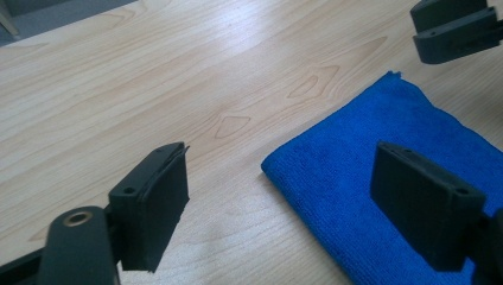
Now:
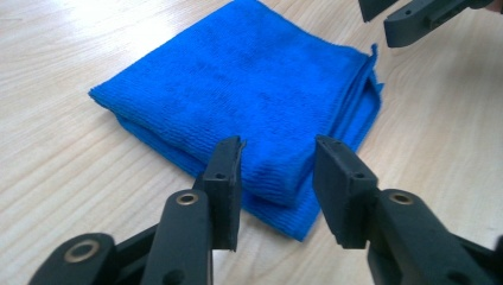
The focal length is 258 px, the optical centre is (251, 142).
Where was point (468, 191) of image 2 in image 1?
out of view
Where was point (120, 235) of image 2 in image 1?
out of view
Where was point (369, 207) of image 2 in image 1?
on the gripper
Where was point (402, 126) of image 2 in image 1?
out of view
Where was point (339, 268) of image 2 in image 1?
out of view
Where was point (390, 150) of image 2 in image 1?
out of view
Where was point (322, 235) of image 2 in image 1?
out of view
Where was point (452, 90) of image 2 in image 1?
out of view
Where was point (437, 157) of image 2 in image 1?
out of view
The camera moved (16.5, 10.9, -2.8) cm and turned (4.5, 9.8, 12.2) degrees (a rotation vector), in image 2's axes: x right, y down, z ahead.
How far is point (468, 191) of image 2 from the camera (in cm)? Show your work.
Same point in image 1: out of view, so can't triangulate
Depth ≈ 16.0 cm
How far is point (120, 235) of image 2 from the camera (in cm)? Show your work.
Same point in image 1: out of view, so can't triangulate
Depth ≈ 12.9 cm
